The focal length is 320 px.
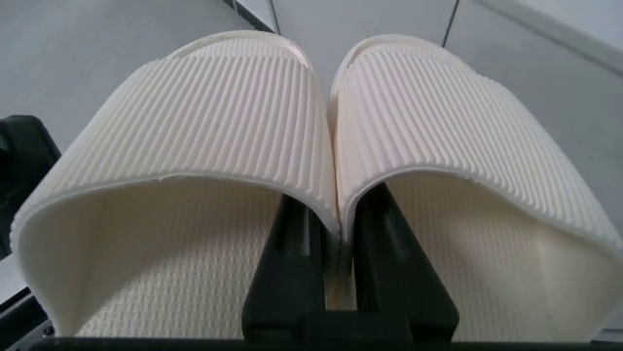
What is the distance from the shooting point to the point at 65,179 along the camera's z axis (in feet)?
0.29

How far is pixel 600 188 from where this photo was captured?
10.13 inches

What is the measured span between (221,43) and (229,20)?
1388 mm

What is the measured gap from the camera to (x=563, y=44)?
211 millimetres

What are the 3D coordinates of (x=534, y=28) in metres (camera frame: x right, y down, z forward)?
(0.155, -0.101, 0.218)

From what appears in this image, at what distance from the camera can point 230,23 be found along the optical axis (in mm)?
1385

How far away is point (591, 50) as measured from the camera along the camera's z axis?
0.673 ft

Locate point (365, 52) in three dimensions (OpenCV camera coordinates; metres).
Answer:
(0.029, -0.063, 0.164)

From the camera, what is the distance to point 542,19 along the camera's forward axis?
217 mm

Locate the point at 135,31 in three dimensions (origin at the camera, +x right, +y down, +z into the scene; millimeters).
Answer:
(-818, -673, 1485)

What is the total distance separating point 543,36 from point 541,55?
13 mm

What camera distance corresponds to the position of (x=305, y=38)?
47.0 cm

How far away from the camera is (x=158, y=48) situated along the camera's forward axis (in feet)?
4.66

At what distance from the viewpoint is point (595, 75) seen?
20.9cm
